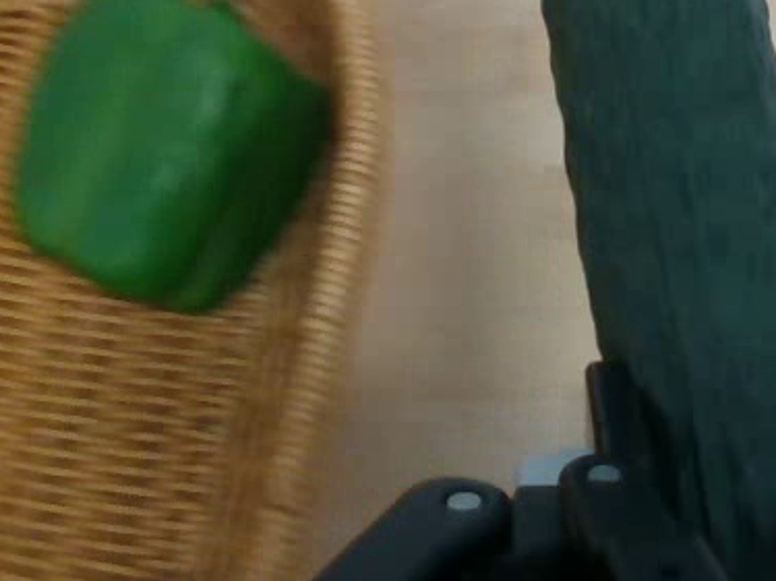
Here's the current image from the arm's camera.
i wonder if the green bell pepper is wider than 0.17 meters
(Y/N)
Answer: N.
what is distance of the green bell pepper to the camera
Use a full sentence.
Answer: The range from the camera to the green bell pepper is 0.312 meters.
